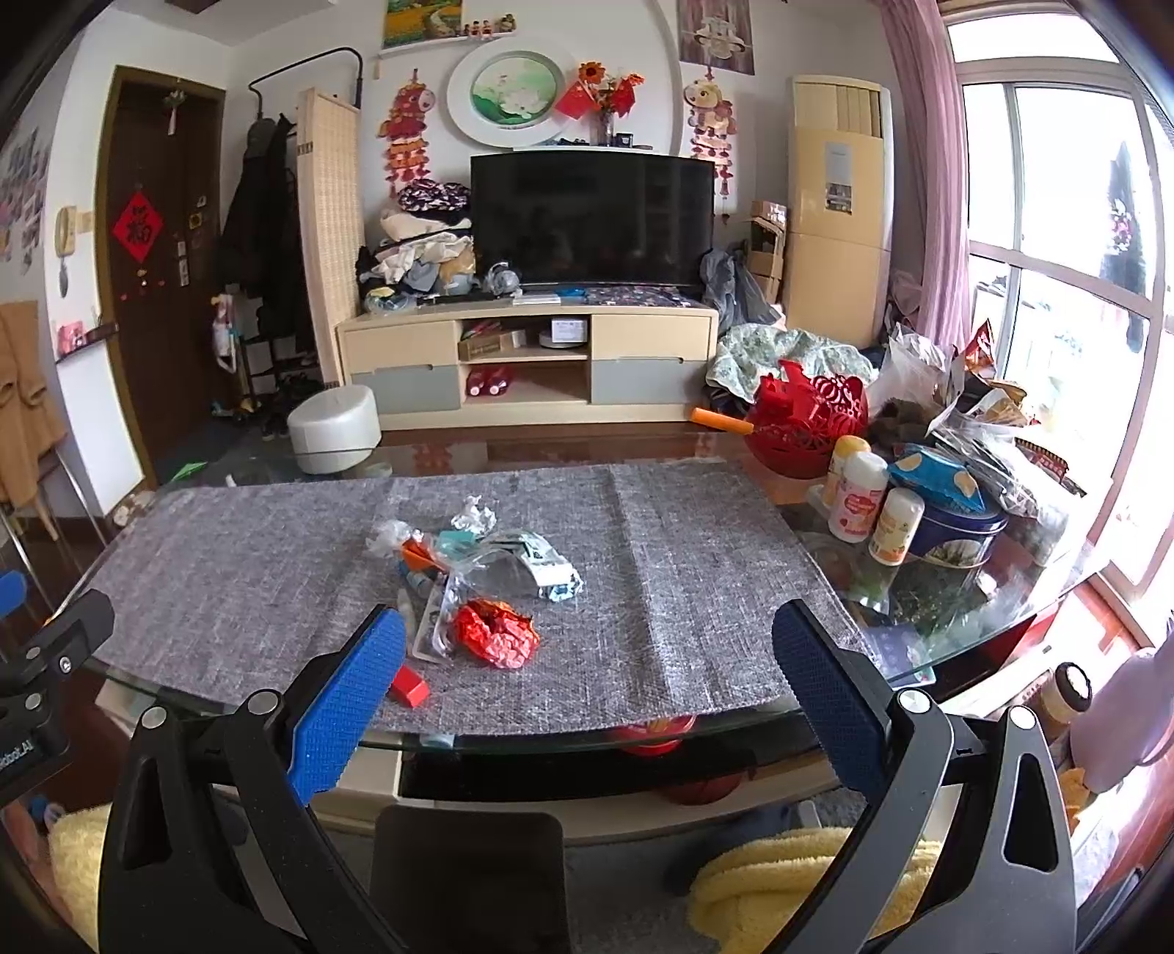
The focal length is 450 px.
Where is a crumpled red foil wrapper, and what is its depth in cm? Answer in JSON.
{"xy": [496, 633], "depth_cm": 34.5}
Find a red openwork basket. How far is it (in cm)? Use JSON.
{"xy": [808, 423], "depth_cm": 56.7}
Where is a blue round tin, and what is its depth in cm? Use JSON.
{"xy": [954, 525], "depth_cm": 40.1}
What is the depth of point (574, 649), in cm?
36.5
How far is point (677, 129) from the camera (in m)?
1.609
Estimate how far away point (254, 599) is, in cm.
38.5
